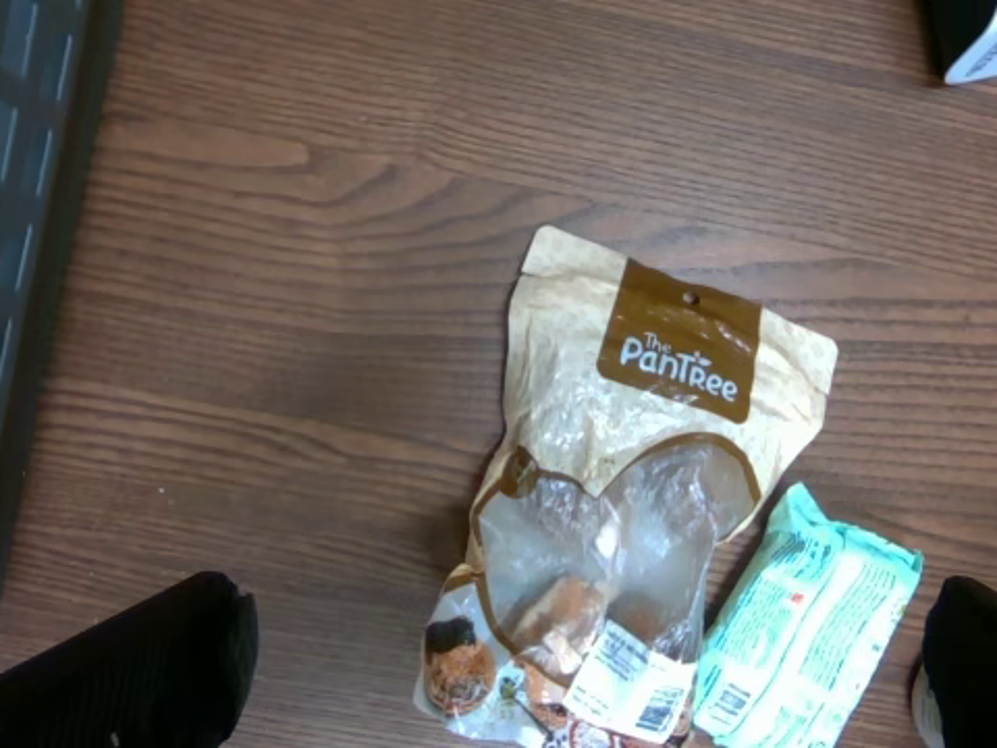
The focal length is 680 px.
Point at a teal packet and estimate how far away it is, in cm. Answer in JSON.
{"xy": [800, 634], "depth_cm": 30.3}
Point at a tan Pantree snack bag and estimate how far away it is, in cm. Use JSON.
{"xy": [665, 385], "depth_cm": 28.5}
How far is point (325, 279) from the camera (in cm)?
30.6
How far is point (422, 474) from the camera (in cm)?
31.1
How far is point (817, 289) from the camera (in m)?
0.33
